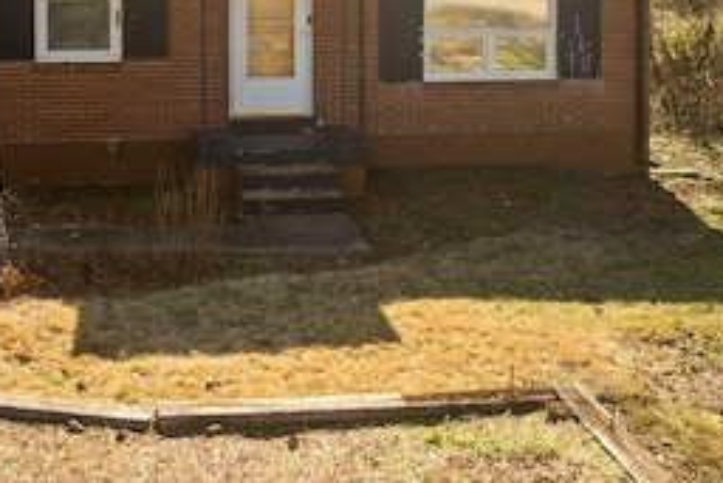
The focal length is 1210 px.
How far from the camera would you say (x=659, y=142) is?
18.0m

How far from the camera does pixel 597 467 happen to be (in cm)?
641

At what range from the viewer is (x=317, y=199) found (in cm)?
1261

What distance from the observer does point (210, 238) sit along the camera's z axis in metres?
10.8

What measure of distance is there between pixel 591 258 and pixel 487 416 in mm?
4340

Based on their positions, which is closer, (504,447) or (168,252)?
(504,447)

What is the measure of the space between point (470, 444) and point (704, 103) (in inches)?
528

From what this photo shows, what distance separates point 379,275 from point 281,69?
4.28 m

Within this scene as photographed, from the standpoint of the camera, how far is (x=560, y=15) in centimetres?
1422

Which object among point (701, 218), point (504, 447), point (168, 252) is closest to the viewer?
point (504, 447)

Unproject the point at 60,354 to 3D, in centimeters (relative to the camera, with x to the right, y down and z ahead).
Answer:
(-202, 76, 809)

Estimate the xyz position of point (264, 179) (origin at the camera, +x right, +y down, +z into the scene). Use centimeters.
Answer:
(-103, -66, 1276)

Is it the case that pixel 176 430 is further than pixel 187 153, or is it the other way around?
pixel 187 153

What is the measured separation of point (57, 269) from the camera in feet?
32.8

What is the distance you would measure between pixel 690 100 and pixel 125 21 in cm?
954

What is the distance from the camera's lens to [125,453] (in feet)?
21.5

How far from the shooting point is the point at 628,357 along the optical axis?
8439mm

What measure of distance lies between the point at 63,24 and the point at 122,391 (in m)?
6.87

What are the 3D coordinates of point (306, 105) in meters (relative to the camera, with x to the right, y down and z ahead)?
(-0.64, -1.56, 13.83)

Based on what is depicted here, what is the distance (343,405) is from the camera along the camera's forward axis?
713 centimetres

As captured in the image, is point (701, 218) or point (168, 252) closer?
point (168, 252)

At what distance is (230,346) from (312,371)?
30.5 inches

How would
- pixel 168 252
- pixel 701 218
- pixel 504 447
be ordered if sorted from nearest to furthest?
1. pixel 504 447
2. pixel 168 252
3. pixel 701 218
